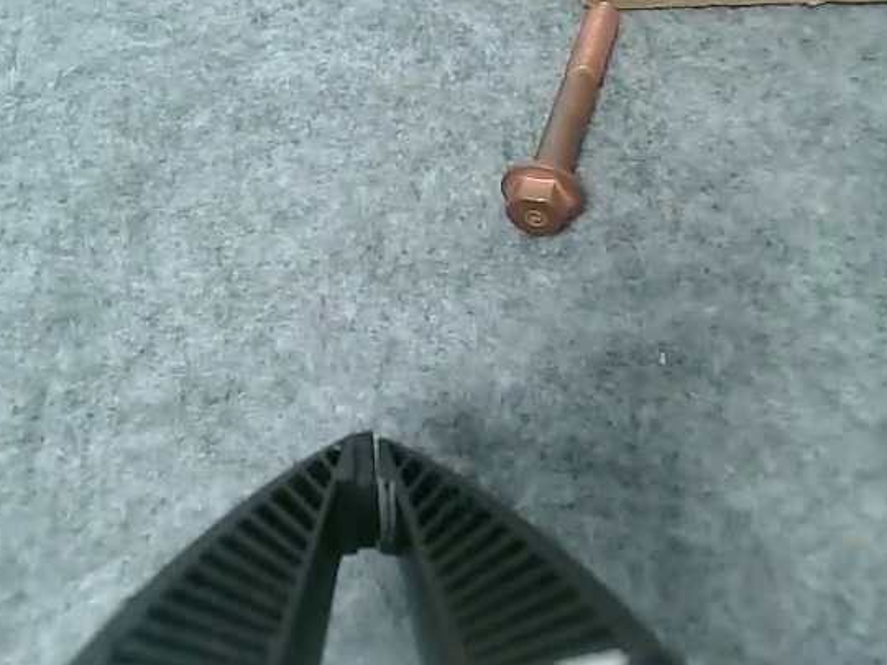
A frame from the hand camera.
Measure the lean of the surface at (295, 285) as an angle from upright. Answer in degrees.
90

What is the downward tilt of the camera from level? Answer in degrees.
68

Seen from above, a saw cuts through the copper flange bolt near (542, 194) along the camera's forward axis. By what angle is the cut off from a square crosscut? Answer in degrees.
67

